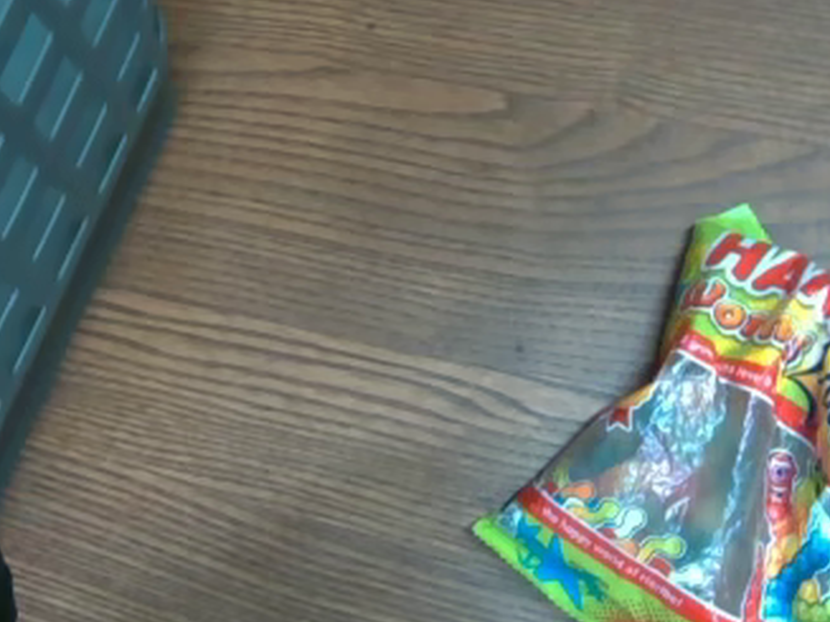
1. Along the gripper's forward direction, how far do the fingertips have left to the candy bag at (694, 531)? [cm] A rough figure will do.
14
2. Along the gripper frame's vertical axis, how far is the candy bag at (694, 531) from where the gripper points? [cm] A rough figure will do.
11 down
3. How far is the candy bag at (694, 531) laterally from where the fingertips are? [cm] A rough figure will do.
8 right
